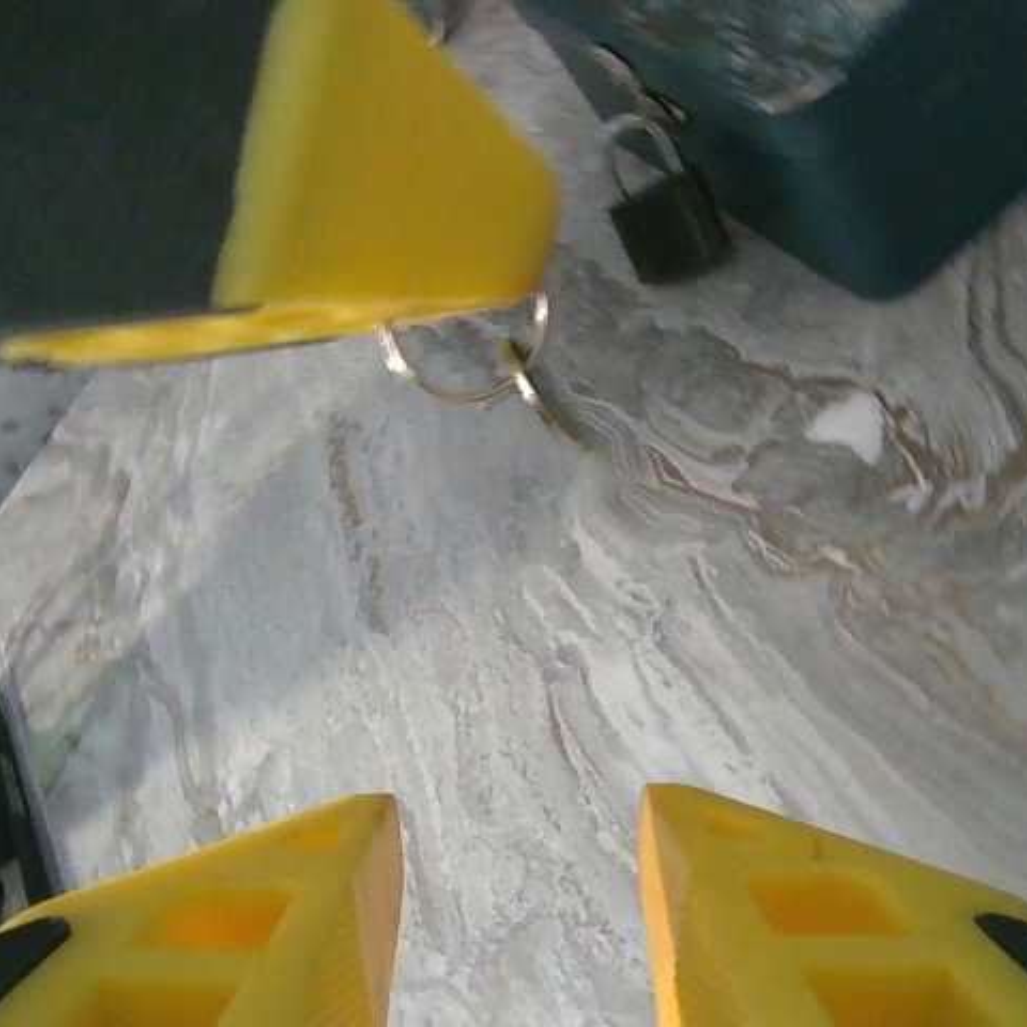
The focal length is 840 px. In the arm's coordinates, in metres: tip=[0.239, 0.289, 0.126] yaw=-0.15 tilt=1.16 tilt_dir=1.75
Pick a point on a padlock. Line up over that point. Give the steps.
Padlock: at (672, 234)
Spot straight below the gripper: (852, 934)
Gap right in the image ≈ -0.003 m
Gap up in the image ≈ 0.199 m
Image right, in the arm's axes = (cos(yaw), sin(yaw)) = (cos(-0.15), sin(-0.15)) = (0.989, -0.149)
Image up, in the arm's axes = (-sin(yaw), cos(yaw)) = (0.149, 0.989)
Move = gap right × image right + gap up × image up = -0.003 × (0.989, -0.149) + 0.199 × (0.149, 0.989) = (0.027, 0.197) m
New position = tip + move = (0.239, 0.289) + (0.027, 0.197) = (0.266, 0.486) m
Length of the move = √(0.027² + 0.197²) = 0.199 m
Lined up already (within 0.02 m)? 0.199 ≥ 0.02, so no
